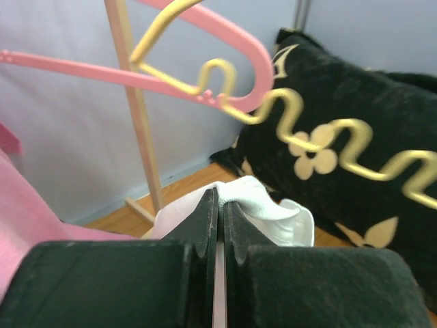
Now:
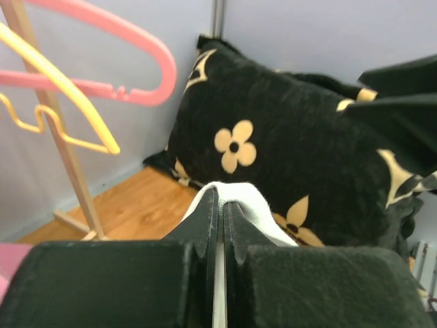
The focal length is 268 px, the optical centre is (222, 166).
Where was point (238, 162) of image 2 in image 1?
[314, 169]
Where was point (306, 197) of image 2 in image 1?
[395, 218]
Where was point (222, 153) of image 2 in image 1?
[296, 157]
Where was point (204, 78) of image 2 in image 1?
[283, 75]
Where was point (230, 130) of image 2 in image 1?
[308, 134]
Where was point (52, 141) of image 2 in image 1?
[130, 132]
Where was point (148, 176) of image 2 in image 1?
[214, 173]
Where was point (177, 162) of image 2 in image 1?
[245, 161]
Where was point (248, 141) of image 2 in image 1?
[328, 147]
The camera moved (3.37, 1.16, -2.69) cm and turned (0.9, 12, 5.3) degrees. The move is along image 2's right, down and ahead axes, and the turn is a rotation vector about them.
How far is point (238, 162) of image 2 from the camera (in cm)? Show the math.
Same point in image 1: (314, 169)
Lens distortion: small
Without the rotation = (314, 169) rotated by (-0.9, -12, -5.3) degrees = (255, 167)
Shift in x = 255 - 238 = 17 px
Pixels from centre = 255 - 222 = 33 px
Depth = (focal length · move right - pixels from centre · move ahead) / shift = (268 · 3.37 - 33 · (-2.69)) / 17 = (903.16 - (-88.77)) / 17 = 991.93 / 17 = 58.3 cm
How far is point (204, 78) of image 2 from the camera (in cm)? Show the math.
Same point in image 1: (283, 75)
Lens distortion: small
Without the rotation = (283, 75) rotated by (-0.9, -12, -5.3) degrees = (218, 79)
Shift in x = 218 - 204 = 14 px
Pixels from centre = 218 - 222 = -4 px
Depth = (focal length · move right - pixels from centre · move ahead) / shift = (268 · 3.37 - (-4) · (-2.69)) / 14 = (903.16 - 10.76) / 14 = 892.4 / 14 = 63.7 cm
